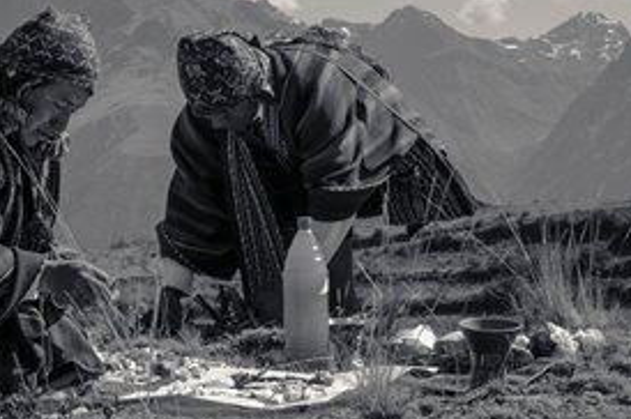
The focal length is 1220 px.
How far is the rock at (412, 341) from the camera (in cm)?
540.2
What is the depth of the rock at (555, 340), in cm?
535.5
